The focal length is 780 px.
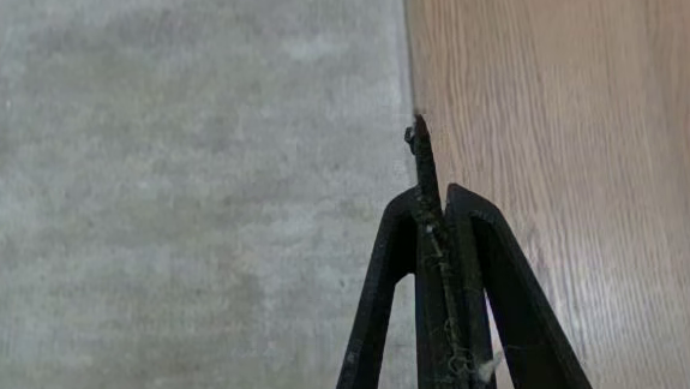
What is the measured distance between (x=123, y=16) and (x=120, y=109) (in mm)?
118

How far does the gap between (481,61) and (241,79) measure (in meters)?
0.258

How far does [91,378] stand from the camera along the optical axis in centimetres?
71.9

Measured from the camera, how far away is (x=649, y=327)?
71.9cm

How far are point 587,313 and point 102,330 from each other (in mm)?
460

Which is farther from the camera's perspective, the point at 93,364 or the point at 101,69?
the point at 101,69

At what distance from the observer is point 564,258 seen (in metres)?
0.752

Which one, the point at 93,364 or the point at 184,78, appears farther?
the point at 184,78

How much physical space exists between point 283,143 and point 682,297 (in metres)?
0.421

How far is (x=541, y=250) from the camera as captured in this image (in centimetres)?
75.0

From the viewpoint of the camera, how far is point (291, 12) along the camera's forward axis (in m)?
0.875

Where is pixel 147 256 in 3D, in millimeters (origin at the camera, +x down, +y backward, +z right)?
(61, -765, -193)

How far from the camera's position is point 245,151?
80.7cm

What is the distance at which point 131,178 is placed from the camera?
2.630 ft

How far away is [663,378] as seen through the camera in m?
0.698

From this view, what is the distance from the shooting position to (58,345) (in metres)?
0.735

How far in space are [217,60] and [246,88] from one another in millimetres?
48

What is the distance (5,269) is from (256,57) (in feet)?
1.098

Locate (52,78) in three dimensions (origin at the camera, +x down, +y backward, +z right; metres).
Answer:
(-0.123, -0.853, -0.313)

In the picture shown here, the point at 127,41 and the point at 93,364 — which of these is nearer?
the point at 93,364

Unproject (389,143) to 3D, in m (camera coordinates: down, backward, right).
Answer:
(-0.051, -0.794, 0.045)
